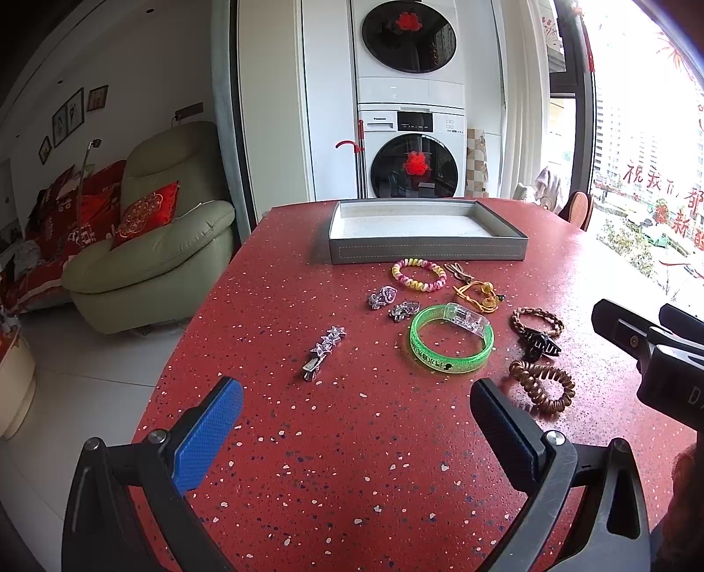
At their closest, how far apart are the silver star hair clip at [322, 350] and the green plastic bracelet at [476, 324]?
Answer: ~5.9 centimetres
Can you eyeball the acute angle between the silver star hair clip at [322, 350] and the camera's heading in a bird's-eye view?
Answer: ~31°
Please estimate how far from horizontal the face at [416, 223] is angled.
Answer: ~1°
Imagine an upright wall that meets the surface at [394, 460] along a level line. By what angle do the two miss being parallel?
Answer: ~90°
